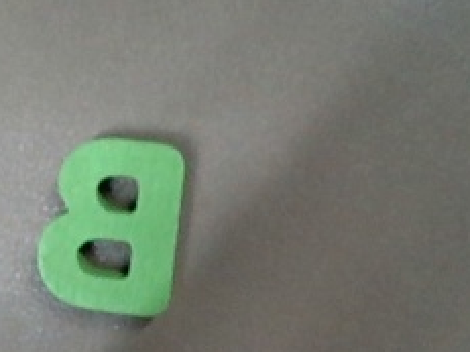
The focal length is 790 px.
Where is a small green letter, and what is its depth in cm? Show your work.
Pixel: (143, 226)
Opposite edges: (100, 310), (120, 138)
Apparent size = sqrt((120 - 100)^2 + (310 - 138)^2) = 173 px
Real size: about 3.1 cm
Depth = focal length * real size / apparent size = 790 * 3.1 / 173 = 14.2 cm
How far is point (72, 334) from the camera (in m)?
0.151
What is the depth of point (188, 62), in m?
0.143
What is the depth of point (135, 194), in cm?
14.6
